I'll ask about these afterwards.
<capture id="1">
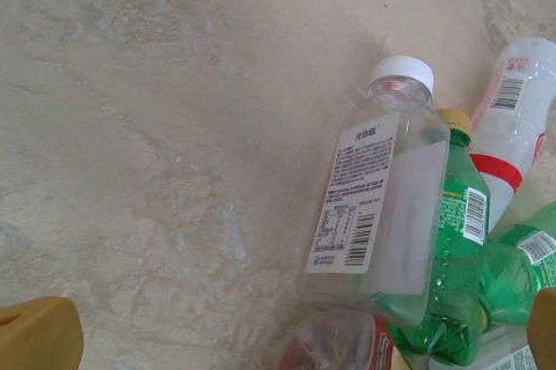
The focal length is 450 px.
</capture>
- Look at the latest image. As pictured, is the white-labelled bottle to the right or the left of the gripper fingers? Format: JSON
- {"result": "right"}
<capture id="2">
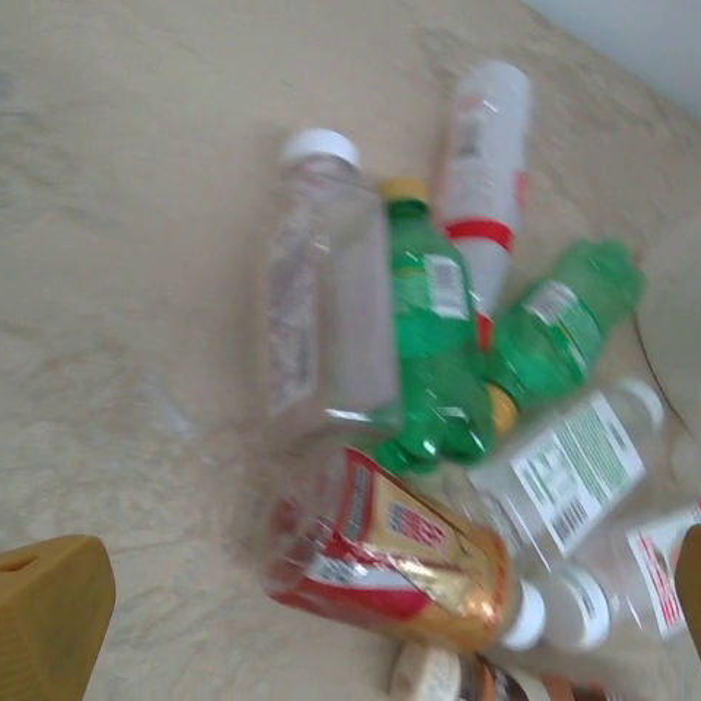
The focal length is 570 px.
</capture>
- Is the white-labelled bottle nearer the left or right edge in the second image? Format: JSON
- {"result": "right"}
